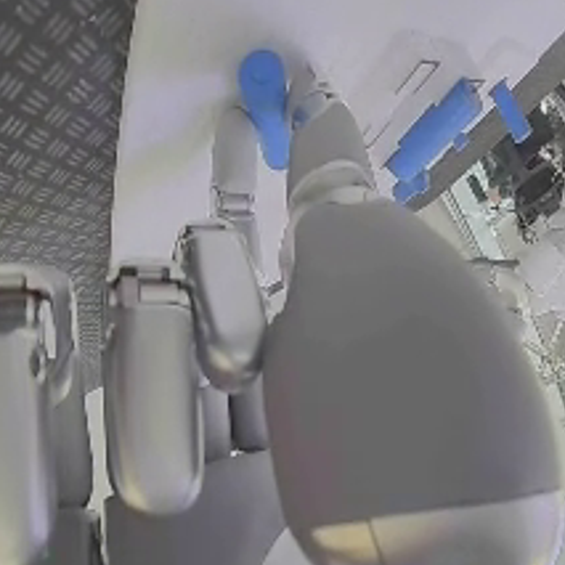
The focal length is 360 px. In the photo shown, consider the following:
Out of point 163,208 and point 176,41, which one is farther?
point 163,208

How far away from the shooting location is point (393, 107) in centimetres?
16.1

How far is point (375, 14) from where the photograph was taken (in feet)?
0.38

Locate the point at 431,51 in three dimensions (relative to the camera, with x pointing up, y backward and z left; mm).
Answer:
(83, -140, -68)

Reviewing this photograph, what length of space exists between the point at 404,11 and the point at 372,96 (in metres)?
0.04

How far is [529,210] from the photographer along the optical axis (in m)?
1.70

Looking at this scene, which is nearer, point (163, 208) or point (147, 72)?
point (147, 72)

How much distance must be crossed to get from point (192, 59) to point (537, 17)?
257 millimetres

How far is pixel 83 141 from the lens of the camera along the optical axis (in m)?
0.10

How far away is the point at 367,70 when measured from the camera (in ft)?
0.47

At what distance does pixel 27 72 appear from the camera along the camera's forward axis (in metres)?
0.07

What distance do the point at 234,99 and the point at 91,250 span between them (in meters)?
0.09

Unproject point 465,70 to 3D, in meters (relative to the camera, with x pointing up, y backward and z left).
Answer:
(0.088, -0.158, -0.097)

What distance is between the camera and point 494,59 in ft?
0.69

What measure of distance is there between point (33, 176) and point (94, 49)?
44mm

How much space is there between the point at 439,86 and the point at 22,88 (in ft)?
0.57

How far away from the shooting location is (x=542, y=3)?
0.578ft

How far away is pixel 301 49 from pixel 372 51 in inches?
1.57

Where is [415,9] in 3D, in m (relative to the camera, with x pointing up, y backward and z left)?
(0.089, -0.122, -0.055)

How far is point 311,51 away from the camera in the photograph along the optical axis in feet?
0.38
